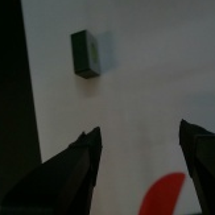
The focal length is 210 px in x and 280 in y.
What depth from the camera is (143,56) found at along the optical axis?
0.273 metres

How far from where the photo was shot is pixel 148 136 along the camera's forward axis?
0.266 meters

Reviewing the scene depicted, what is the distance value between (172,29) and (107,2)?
9.5 centimetres

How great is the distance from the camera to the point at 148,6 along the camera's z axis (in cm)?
27.4

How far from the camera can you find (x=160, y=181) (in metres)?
0.258

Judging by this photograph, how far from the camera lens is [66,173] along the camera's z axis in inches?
3.51

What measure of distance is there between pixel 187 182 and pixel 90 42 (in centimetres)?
18.1

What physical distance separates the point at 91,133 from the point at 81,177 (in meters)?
0.031

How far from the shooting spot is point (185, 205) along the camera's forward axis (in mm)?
247

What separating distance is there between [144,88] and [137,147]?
58 millimetres

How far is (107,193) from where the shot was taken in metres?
0.278

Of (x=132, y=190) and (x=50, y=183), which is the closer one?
(x=50, y=183)

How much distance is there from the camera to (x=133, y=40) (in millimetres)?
278

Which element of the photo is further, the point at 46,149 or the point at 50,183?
the point at 46,149

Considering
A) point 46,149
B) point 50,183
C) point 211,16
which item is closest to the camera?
point 50,183

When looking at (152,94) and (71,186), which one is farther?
(152,94)

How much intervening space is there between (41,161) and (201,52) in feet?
0.814

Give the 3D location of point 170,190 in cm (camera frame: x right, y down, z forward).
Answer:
(8.0, 7.9, 25.3)

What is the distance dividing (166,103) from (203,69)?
0.057 metres

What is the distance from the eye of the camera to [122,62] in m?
0.281

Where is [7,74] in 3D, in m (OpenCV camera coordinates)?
(-0.153, -0.038, 0.334)

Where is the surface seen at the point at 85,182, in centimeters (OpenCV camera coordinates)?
(-1.3, 3.2, 11.9)

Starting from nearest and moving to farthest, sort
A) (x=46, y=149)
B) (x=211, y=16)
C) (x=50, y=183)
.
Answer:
1. (x=50, y=183)
2. (x=211, y=16)
3. (x=46, y=149)
